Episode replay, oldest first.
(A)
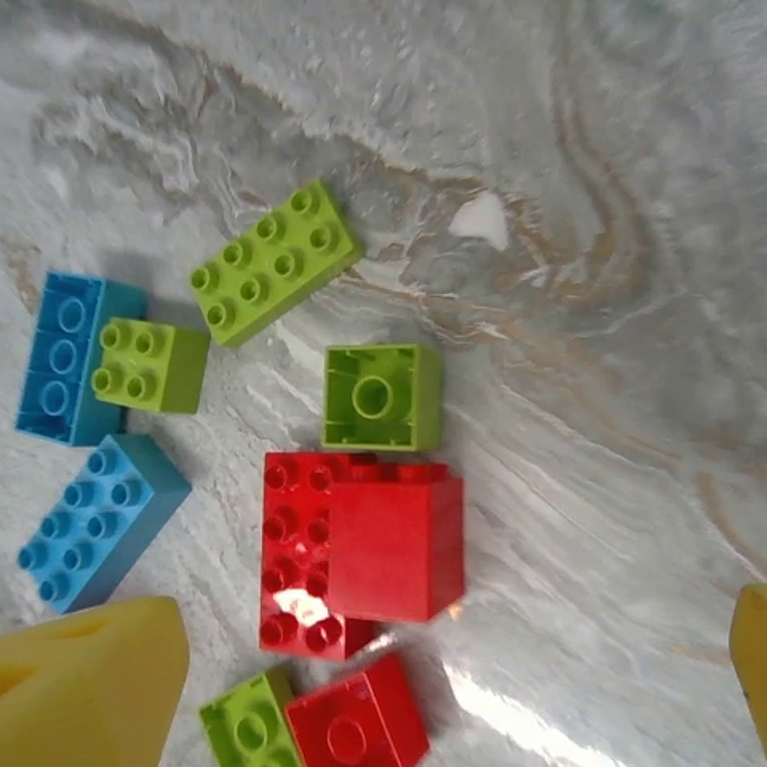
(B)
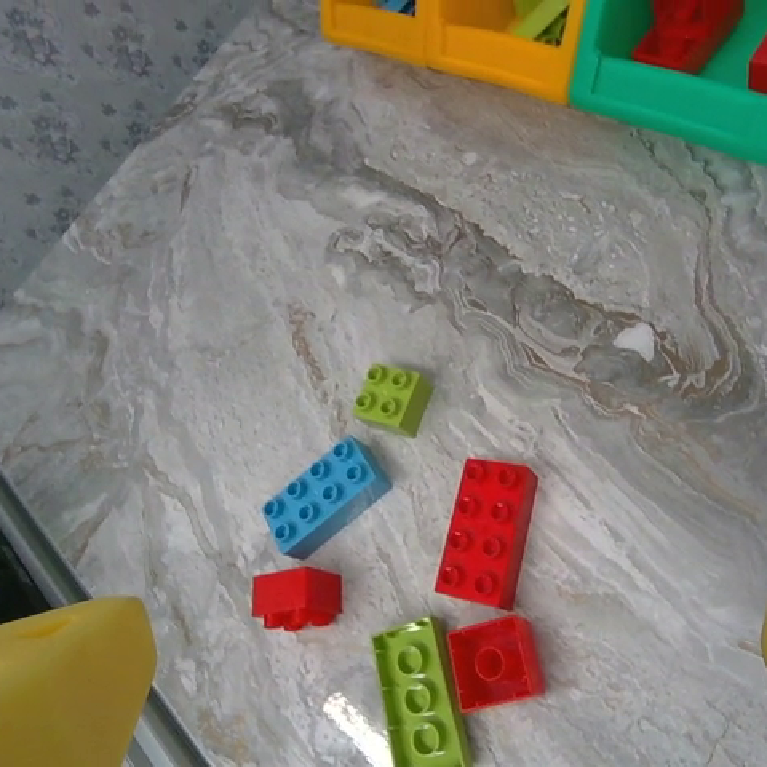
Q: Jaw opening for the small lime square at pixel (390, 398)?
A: 3.5 centimetres
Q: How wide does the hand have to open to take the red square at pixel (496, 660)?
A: 3.5 centimetres
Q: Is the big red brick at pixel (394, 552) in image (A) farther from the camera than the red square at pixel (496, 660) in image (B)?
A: no
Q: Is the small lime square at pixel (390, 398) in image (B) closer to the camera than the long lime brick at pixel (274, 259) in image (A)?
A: no
